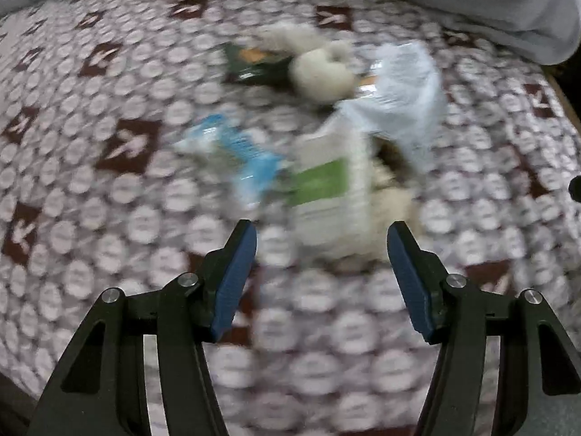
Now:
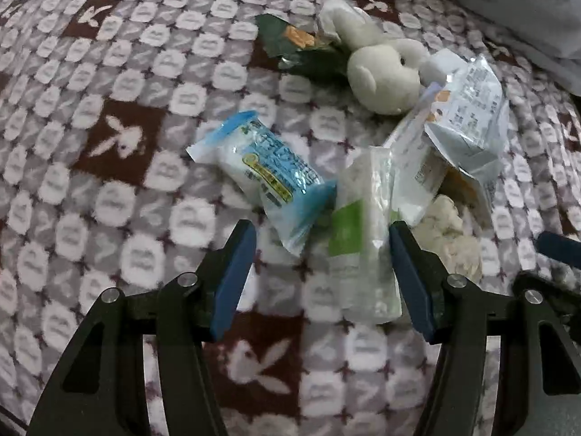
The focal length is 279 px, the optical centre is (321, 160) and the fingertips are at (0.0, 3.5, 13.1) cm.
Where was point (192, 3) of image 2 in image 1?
[178, 41]
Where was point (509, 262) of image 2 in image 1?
[462, 221]
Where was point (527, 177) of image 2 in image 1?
[485, 144]
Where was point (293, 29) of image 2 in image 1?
[248, 49]
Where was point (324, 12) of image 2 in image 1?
[270, 32]
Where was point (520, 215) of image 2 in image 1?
[476, 179]
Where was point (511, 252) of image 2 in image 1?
[466, 212]
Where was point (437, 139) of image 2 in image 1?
[366, 115]
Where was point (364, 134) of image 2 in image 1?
[315, 122]
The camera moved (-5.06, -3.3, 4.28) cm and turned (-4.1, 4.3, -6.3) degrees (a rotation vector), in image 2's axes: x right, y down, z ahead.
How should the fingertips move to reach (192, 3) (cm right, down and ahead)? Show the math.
In image 1: (178, 41)
Lens distortion: too large to triangulate
Depth ≈ 20.7 cm
Right of the camera ≈ -11.9 cm
Down from the camera ≈ -14.4 cm
Offset = (right, down, depth) − fingertips = (-11.9, -14.4, 20.7) − (0.0, 3.5, 13.1) = (-11.9, -17.9, 7.6) cm
Between the fingers? no
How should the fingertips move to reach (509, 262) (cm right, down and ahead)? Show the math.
In image 1: (462, 221)
Lens distortion: too large to triangulate
Depth ≈ 16.8 cm
Right of the camera ≈ 14.5 cm
Down from the camera ≈ 7.8 cm
Offset = (right, down, depth) − fingertips = (14.5, 7.8, 16.8) − (0.0, 3.5, 13.1) = (14.5, 4.3, 3.7) cm
Between the fingers? no
